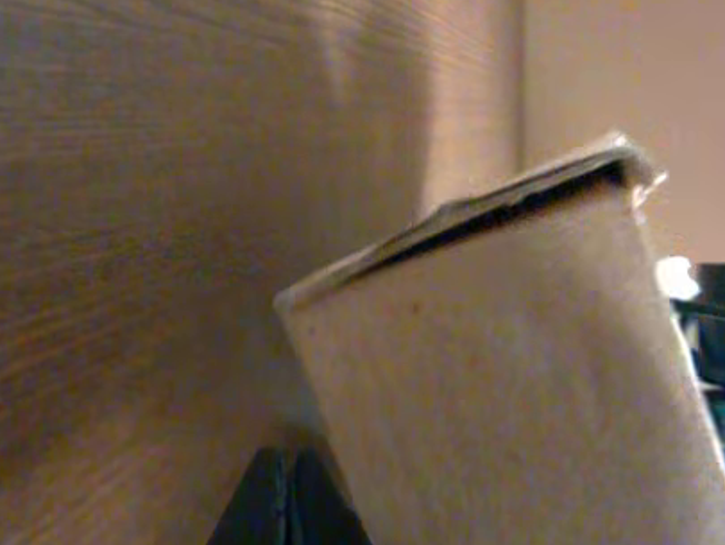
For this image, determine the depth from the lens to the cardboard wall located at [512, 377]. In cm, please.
About 13.1 cm.
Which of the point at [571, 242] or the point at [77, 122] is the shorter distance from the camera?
The point at [77, 122] is closer.
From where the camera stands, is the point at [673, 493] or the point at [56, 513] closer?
The point at [56, 513] is in front.
